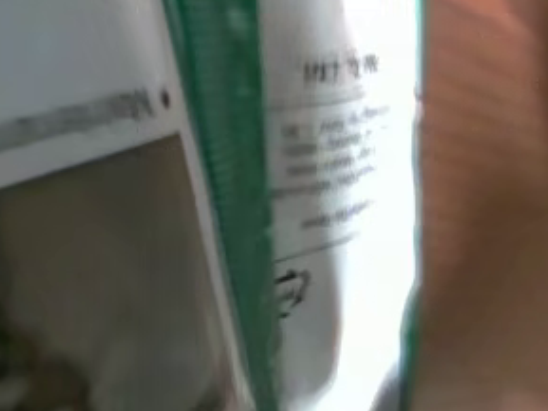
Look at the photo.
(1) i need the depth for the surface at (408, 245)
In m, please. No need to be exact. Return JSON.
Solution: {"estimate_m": 0.13}
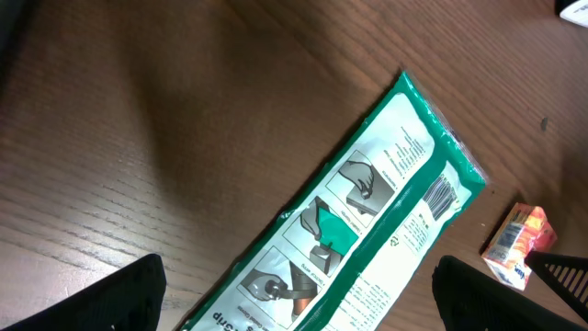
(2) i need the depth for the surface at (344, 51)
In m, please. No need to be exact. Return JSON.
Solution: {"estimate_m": 0.24}
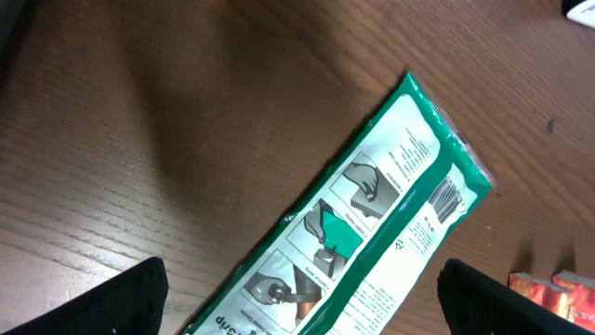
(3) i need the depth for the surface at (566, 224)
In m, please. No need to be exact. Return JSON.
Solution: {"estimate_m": 0.36}
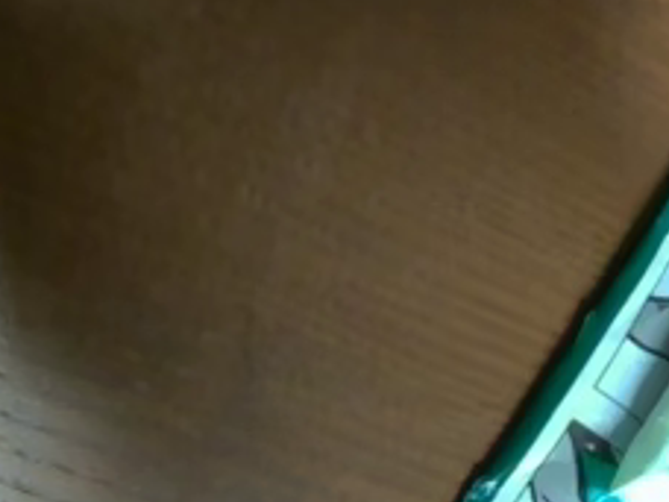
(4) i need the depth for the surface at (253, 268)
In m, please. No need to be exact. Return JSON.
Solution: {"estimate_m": 0.21}
